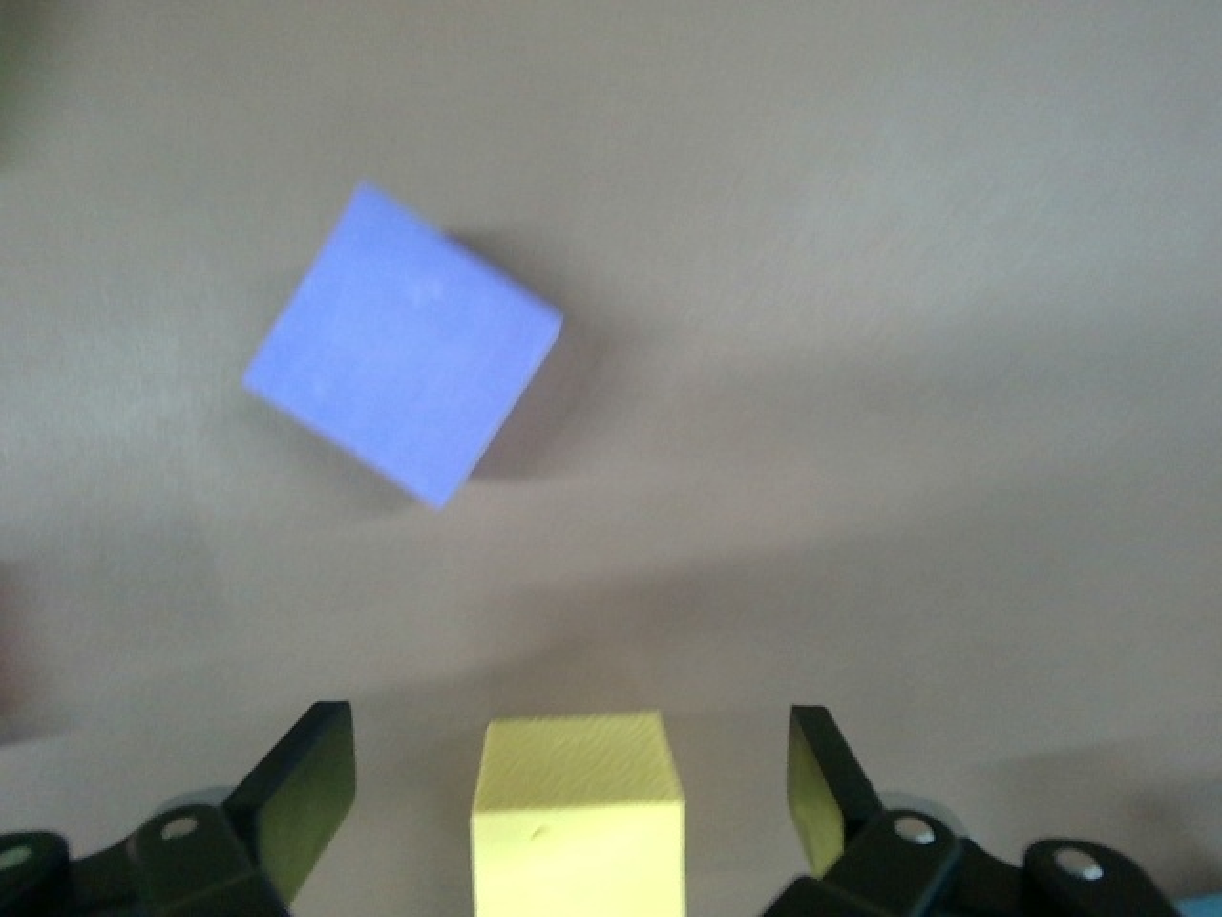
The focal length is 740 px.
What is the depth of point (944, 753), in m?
0.28
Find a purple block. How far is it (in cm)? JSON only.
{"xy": [403, 346], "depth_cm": 18.8}
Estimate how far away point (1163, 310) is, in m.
0.27
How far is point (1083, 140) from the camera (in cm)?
25.7
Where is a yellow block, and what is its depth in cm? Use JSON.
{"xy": [575, 812], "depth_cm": 21.1}
